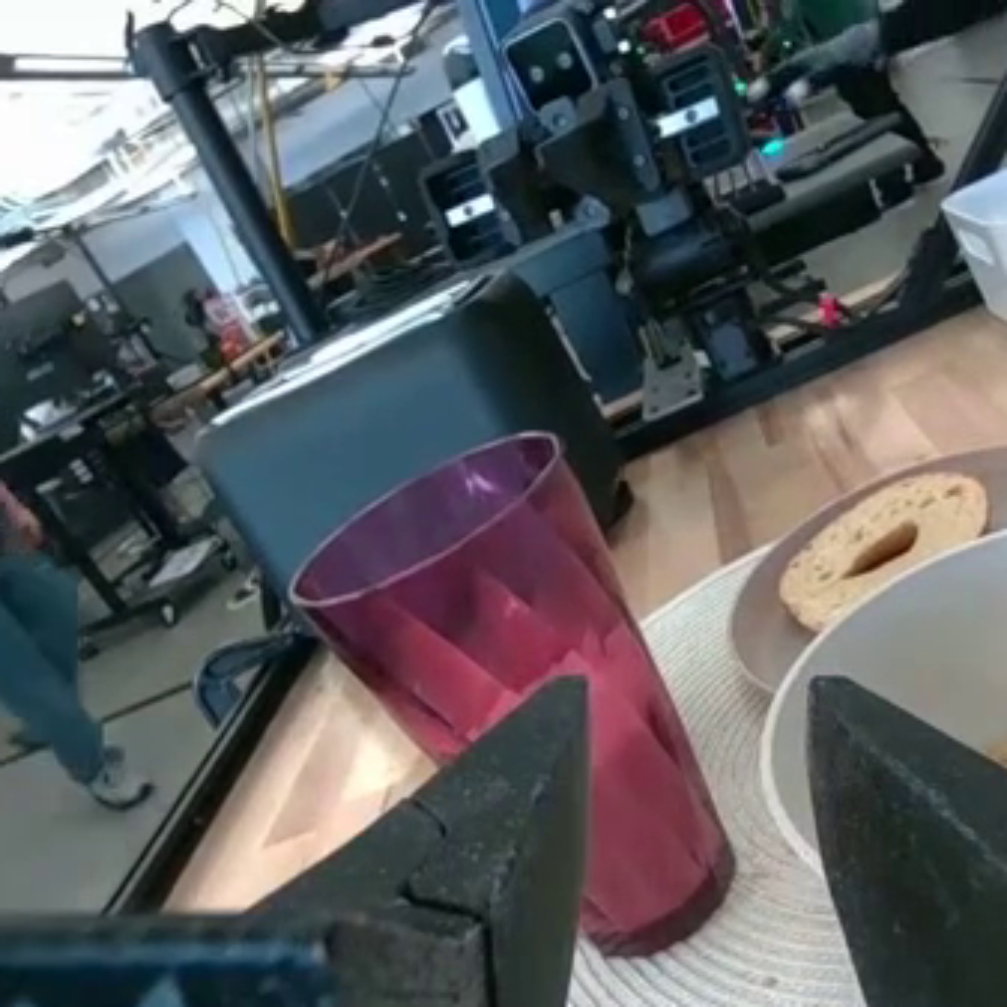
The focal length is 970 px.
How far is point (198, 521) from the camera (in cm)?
544.8
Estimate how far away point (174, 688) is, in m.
3.717
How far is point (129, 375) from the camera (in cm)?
481.6
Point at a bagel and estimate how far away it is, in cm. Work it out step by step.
Position in the image: (918, 518)
Edge pixels: (781, 600), (979, 482)
Apparent size = sqrt((979 - 781)**2 + (600 - 482)**2) = 230 px
Physical size ~ 10.0 cm
Depth = focal length * physical size / apparent size = 970 * 10.0 / 230 = 42.2 cm
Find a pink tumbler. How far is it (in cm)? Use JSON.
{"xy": [461, 596], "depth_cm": 25.0}
